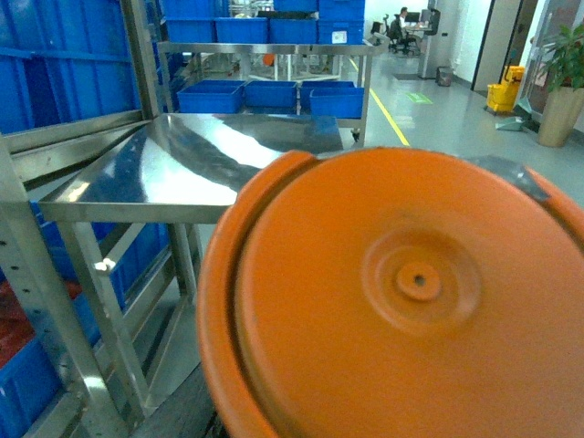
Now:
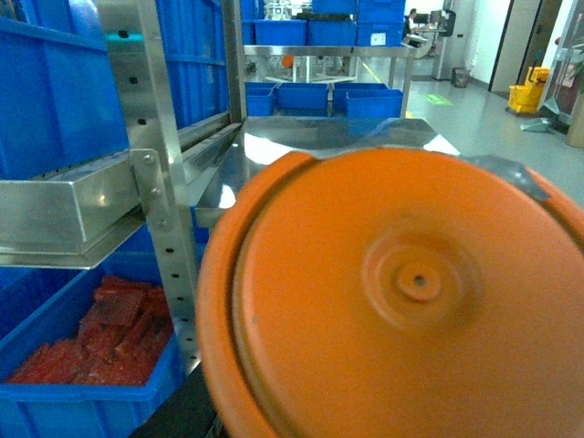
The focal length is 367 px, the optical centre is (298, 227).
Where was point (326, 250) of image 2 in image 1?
moved
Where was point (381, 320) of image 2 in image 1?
moved
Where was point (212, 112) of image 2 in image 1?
[119, 109]
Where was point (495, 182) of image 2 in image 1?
moved
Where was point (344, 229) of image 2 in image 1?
moved
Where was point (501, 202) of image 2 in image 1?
moved
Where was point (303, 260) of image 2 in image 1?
moved
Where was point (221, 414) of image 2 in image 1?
on the gripper
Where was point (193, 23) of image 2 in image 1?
[82, 20]
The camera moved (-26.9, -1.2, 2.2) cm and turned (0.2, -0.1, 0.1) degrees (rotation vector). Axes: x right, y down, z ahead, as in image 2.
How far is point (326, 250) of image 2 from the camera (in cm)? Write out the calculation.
Same point in image 1: it moved, so can't triangulate
Estimated depth: about 8.3 cm
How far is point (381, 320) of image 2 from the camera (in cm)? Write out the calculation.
Same point in image 1: it moved, so can't triangulate
Estimated depth: about 7.6 cm
